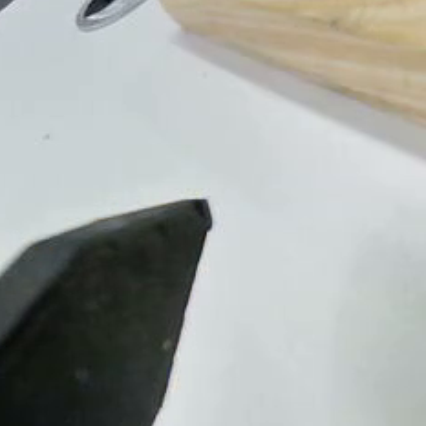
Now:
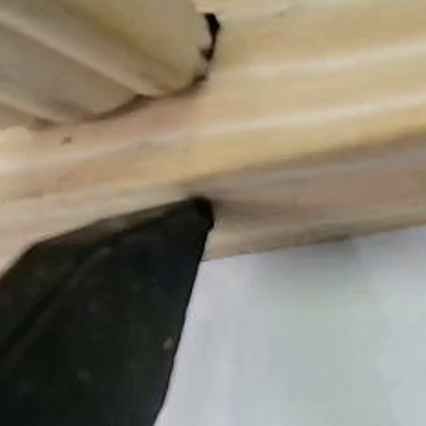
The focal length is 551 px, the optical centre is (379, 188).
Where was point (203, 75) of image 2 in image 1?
moved
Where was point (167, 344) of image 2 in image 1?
on the gripper
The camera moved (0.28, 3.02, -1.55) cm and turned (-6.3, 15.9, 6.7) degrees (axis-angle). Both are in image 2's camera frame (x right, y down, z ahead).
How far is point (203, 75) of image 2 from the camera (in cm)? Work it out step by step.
Match in image 1: it moved, so can't triangulate
Depth ≈ 9.5 cm
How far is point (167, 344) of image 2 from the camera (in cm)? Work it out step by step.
Match in image 1: it moves with the camera, so can't triangulate
Depth ≈ 7.7 cm
